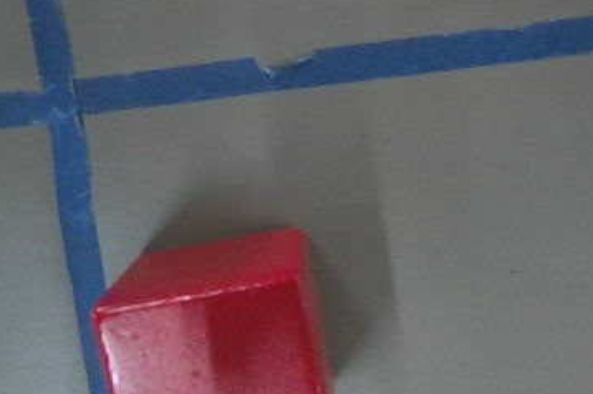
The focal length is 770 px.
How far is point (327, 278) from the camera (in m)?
0.221
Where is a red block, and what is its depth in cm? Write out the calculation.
Location: (209, 328)
Endpoints: (110, 383), (323, 345)
Span in pixels = √((323 − 110)² + (383 − 345)²) = 216 px
True span ≈ 5.0 cm
Distance = focal length × true span ÷ span in pixels = 770 × 5.0 ÷ 216 = 17.8 cm
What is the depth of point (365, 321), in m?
0.223
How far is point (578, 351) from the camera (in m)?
0.225
